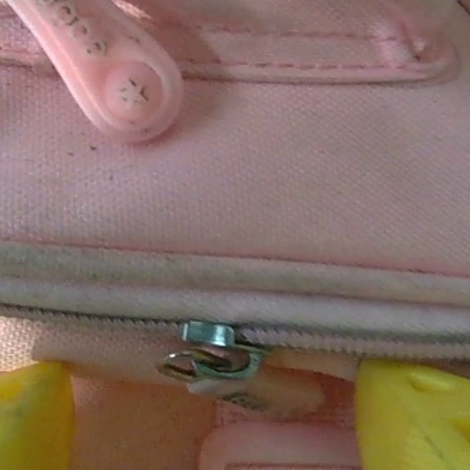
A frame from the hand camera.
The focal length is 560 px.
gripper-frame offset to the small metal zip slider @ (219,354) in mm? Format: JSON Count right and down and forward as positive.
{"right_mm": 1, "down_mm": -14, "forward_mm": -6}
